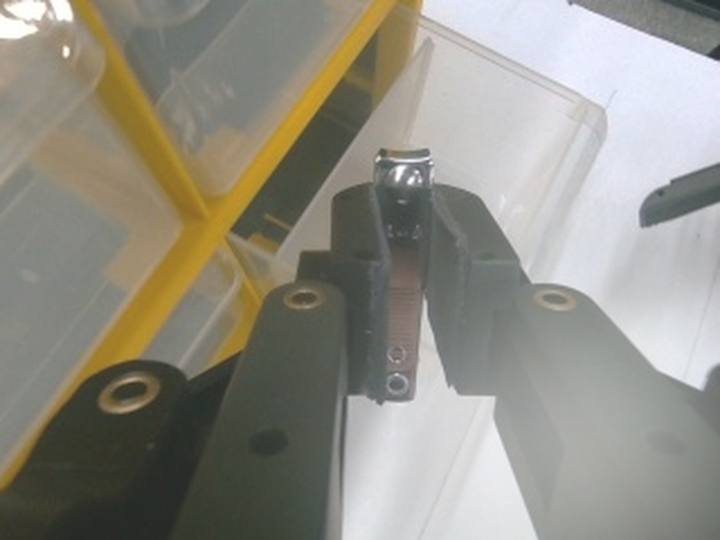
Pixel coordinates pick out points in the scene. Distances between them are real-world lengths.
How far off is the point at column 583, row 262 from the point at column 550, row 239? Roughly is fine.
23 millimetres
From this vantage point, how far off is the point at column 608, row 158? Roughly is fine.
301 millimetres
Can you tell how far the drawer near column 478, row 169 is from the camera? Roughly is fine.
285 millimetres
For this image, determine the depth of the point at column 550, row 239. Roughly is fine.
280 millimetres
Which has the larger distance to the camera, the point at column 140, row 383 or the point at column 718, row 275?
the point at column 718, row 275
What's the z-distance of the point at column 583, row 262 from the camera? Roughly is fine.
276 millimetres
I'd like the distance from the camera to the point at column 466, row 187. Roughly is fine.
288 millimetres
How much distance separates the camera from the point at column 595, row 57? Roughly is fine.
329 millimetres
